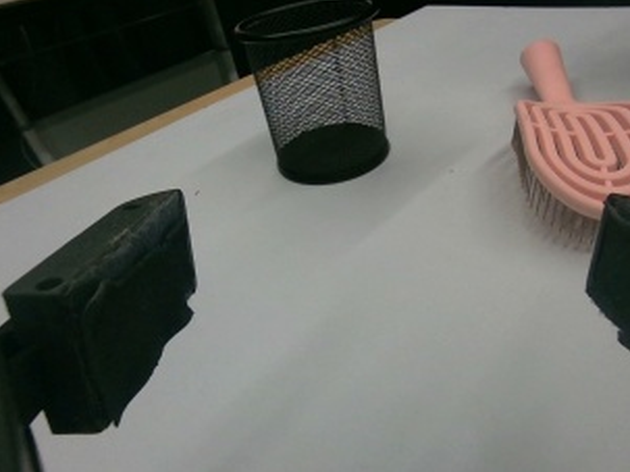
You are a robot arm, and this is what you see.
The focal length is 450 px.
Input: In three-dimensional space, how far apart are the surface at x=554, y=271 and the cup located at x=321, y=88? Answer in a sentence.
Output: My estimate is 16.5 cm.
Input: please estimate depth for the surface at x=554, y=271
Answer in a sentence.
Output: It's about 20.2 cm away.
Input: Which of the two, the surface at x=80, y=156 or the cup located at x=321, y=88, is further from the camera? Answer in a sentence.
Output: The farther one is the surface at x=80, y=156.
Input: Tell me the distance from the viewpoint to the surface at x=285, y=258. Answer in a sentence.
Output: The surface at x=285, y=258 sits about 25.2 cm away.
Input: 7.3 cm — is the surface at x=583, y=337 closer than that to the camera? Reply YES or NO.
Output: NO.
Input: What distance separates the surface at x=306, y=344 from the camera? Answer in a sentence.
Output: Its depth is about 20.1 cm.
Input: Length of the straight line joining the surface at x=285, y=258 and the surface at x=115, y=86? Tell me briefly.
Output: Looks like 174.7 cm.
